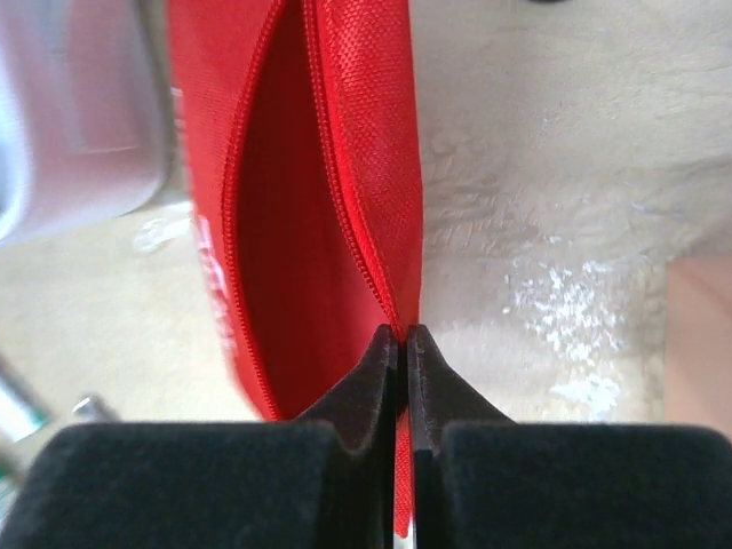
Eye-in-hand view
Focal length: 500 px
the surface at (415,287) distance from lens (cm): 13.6
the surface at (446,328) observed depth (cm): 24.5
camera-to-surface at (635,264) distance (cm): 21.7
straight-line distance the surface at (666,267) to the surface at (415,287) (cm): 14.7
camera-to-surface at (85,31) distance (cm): 19.1
